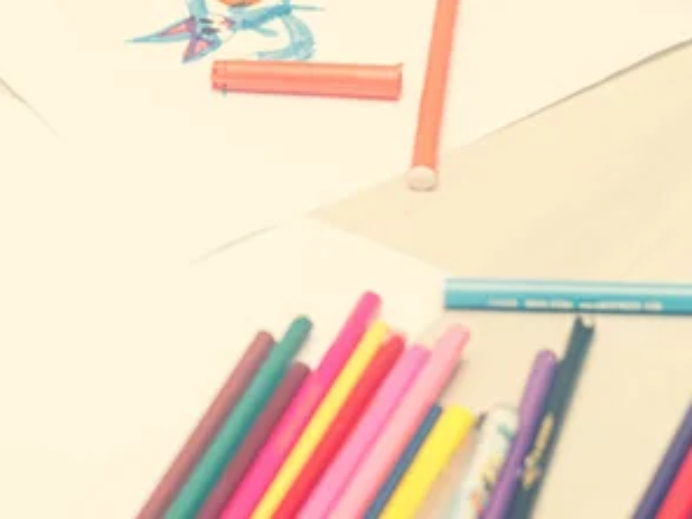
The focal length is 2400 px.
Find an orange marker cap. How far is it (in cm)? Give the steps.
Pixel: (309, 78)
Endpoints: (211, 75), (403, 82)
Apparent size = sqrt((403 - 211)^2 + (82 - 75)^2) = 192 px
Real size: about 6.2 cm
Distance from the camera = focal length * real size / apparent size = 2400 * 6.2 / 192 = 77.5 cm
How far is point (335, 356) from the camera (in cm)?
68.6
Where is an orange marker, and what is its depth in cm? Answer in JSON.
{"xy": [436, 80], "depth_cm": 77.5}
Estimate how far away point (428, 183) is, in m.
0.746
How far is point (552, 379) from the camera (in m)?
0.688
